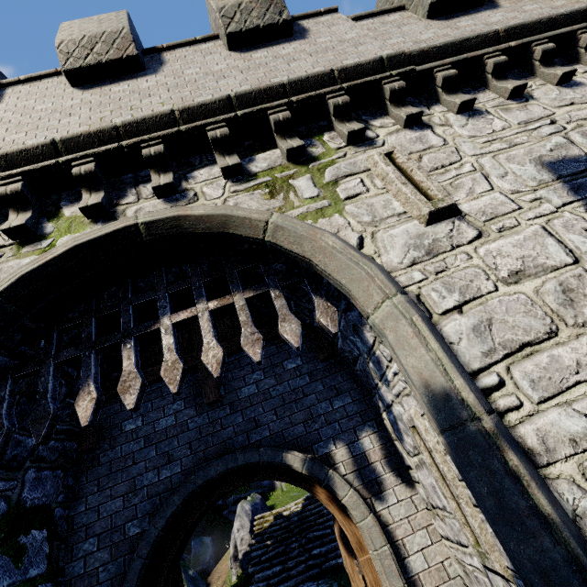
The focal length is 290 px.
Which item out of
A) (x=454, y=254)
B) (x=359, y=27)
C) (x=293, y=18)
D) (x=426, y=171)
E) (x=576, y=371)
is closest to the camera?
(x=576, y=371)

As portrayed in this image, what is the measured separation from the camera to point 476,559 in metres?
3.10

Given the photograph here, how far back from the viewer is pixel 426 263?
3295 millimetres

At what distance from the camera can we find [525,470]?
2016 mm

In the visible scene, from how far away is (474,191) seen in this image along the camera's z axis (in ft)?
12.7

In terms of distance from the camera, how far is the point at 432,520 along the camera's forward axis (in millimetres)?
4055

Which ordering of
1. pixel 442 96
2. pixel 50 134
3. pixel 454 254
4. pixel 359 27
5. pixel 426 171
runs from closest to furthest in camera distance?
1. pixel 454 254
2. pixel 426 171
3. pixel 50 134
4. pixel 442 96
5. pixel 359 27

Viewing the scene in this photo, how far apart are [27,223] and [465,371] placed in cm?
551

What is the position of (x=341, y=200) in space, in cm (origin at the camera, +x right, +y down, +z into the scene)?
(65, -126, 396)

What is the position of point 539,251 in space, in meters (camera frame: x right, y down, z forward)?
(2.74, -0.46, 3.26)

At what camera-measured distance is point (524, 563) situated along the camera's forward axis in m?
1.88

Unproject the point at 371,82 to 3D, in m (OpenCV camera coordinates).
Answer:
(1.30, -3.50, 4.86)

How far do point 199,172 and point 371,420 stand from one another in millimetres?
4796

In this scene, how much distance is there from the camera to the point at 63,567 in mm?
4074

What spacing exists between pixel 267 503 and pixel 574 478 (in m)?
19.0

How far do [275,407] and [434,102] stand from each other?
602cm

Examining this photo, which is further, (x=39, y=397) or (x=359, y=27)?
(x=359, y=27)

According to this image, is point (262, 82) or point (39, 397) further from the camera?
point (262, 82)

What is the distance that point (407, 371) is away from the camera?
8.52 feet

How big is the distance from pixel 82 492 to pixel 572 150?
351 inches

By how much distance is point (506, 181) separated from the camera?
391 cm

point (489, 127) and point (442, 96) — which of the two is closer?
point (489, 127)

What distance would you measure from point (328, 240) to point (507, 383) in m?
2.14
